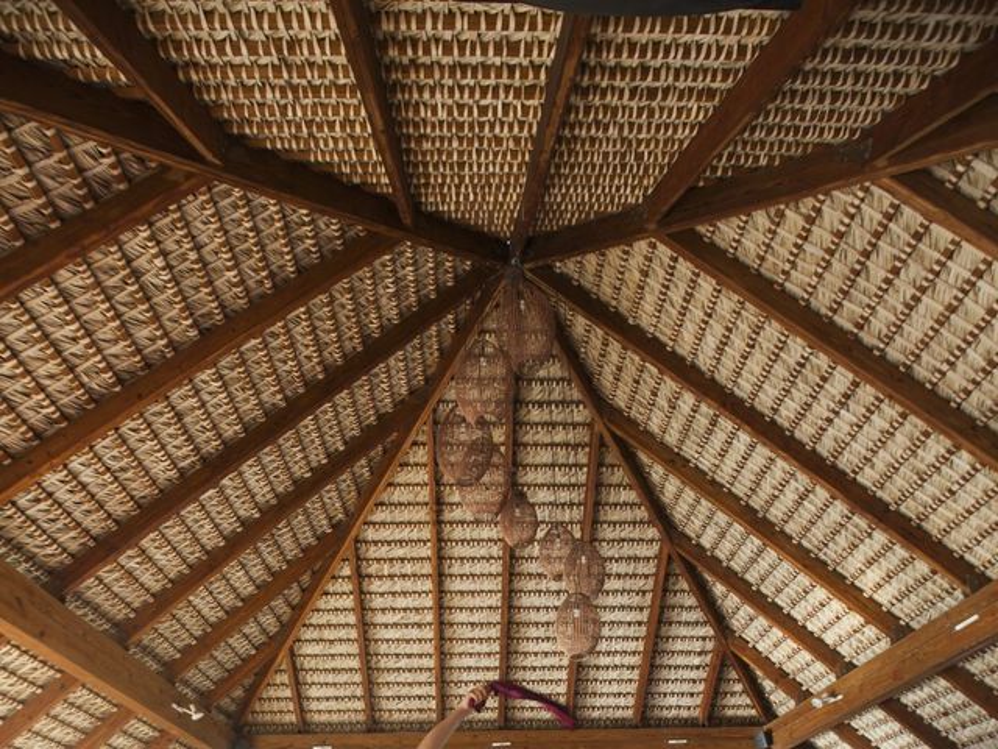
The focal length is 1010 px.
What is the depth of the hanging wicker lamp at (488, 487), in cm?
502.7
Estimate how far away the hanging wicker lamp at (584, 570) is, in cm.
519.5
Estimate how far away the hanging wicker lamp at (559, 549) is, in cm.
533.6
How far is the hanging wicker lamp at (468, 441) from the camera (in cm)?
487.5
